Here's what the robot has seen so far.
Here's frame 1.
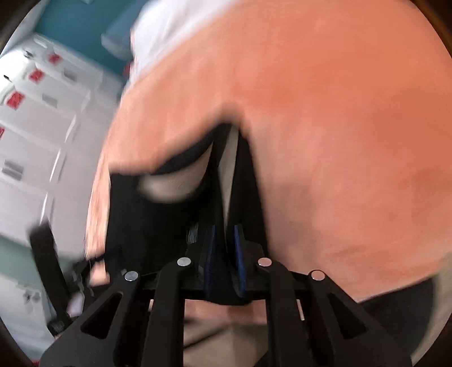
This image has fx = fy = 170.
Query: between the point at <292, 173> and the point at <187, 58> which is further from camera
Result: The point at <187, 58>
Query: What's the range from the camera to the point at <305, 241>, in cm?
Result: About 12 cm
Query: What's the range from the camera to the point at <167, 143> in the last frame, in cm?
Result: About 30 cm
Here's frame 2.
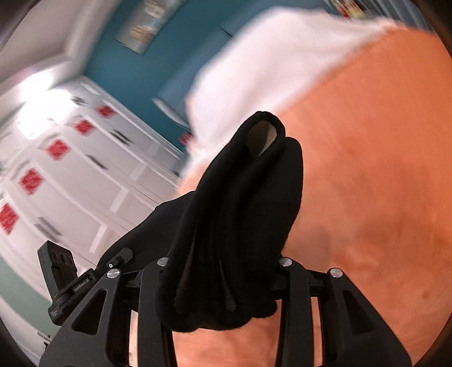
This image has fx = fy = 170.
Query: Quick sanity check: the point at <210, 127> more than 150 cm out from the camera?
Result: No
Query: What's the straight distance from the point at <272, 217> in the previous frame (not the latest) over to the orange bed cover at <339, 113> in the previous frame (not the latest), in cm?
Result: About 12 cm
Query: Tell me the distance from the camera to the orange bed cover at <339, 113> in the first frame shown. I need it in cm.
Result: About 14 cm
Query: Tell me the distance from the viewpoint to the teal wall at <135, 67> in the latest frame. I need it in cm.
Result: About 137 cm
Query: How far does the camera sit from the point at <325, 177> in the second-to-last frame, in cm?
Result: About 13 cm
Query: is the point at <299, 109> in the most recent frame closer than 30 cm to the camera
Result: No
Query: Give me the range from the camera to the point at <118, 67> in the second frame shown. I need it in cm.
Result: About 137 cm
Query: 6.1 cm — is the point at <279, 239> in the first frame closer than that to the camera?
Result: No
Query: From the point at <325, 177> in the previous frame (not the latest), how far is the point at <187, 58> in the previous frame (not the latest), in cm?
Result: About 57 cm
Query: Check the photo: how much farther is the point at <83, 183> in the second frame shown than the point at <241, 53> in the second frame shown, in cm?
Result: About 51 cm
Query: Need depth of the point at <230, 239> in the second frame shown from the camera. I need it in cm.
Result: About 8 cm
